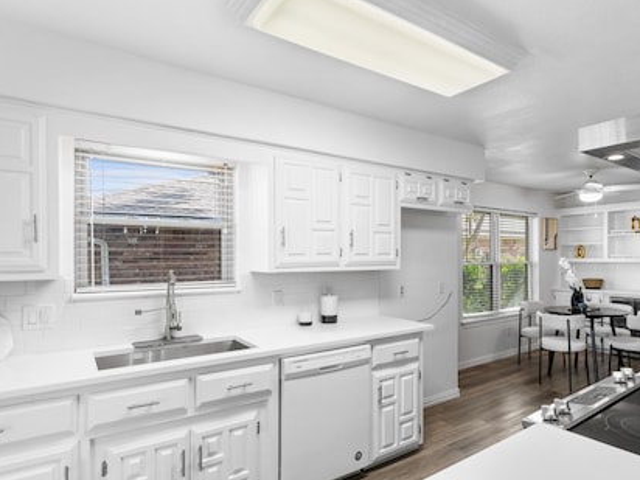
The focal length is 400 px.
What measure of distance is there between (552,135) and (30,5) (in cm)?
370

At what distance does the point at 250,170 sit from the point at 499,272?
4157 millimetres

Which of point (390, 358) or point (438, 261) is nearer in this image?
point (390, 358)

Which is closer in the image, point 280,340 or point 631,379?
point 631,379

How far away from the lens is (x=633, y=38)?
6.29ft

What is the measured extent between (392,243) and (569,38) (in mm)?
1784

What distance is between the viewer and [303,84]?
8.78ft

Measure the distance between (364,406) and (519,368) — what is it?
10.9ft

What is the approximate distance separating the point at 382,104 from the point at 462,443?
2.66 meters

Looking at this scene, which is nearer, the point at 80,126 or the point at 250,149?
the point at 80,126

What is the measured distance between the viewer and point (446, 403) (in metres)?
3.82

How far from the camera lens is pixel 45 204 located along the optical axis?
2.19 metres

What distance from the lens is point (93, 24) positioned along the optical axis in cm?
217

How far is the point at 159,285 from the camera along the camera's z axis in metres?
2.72

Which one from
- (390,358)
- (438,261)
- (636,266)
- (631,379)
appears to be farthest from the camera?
(636,266)

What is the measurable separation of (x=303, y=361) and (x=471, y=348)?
3505 mm

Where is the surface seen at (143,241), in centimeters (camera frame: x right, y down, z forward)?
(-110, 2, 275)

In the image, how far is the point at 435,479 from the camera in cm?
95

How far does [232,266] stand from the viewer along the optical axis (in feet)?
9.77

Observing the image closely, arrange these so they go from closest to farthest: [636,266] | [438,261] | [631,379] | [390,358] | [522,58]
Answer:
[631,379] → [522,58] → [390,358] → [438,261] → [636,266]

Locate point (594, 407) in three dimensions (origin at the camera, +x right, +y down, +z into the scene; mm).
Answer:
(1008, 617, 1323)

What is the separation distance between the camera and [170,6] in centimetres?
199

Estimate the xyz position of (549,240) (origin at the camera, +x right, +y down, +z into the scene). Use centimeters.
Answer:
(377, 1, 616)
